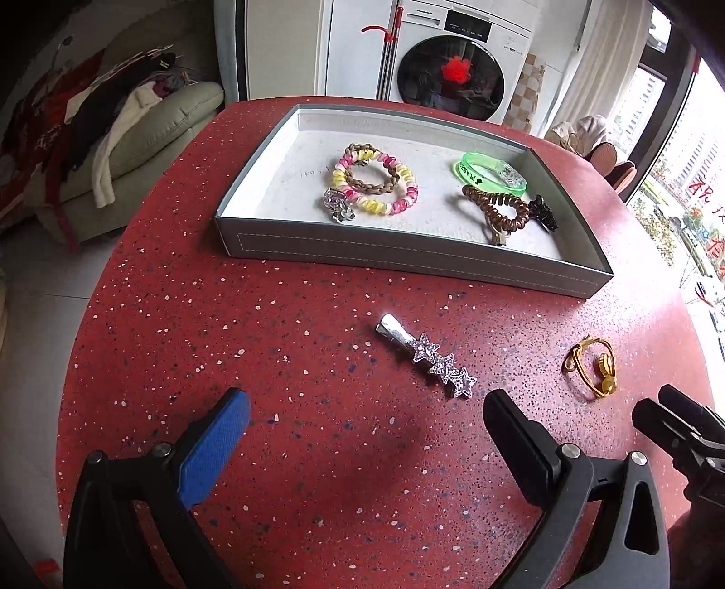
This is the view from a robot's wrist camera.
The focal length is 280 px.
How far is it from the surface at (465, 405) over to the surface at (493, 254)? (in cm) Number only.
8.7
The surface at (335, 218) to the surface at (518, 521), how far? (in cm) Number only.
22.1
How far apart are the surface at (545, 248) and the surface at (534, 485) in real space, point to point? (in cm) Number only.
21.1
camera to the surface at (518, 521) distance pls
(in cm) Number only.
10.0
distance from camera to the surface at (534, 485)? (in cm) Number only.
5.9
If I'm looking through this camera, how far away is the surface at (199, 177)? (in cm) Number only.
21.7
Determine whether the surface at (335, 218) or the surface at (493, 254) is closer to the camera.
surface at (493, 254)
